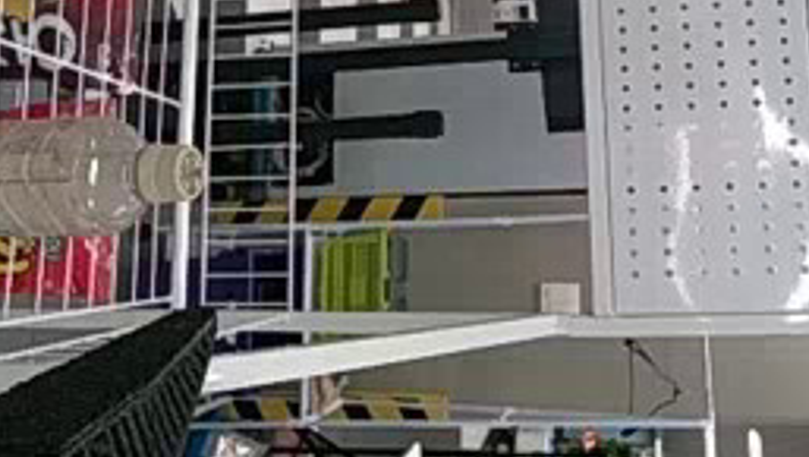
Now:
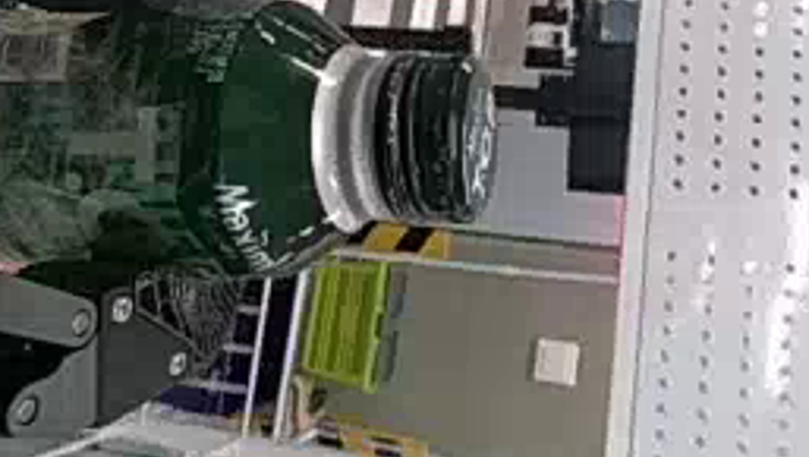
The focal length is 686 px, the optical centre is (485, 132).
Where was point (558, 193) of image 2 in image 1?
[540, 137]
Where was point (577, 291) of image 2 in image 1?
[571, 231]
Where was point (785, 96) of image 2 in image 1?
out of view
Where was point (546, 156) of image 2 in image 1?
[523, 105]
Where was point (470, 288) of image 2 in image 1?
[469, 246]
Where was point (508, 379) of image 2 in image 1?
hidden
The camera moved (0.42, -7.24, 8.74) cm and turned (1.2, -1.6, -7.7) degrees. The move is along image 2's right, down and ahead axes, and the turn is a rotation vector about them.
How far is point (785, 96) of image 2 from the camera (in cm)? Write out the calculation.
Match in image 1: out of view, so can't triangulate
Depth by eye ≈ 45.6 cm
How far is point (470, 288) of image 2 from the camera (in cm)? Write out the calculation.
Match in image 1: (469, 246)
Lens distortion: small
Corrected for the turn = (469, 246) rotated by (-1.2, 1.6, 7.7) degrees = (472, 259)
Parallax in y = 259 - 288 = -29 px
Pixels from centre = 259 - 132 = 127 px
Depth = (focal length · move down - pixels from centre · move ahead) / parallax = (686 · (-7.24) - 127 · 8.74) / (-29) = (-4966.64 - 1109.98) / (-29) = -6076.62 / (-29) = 209.5 cm
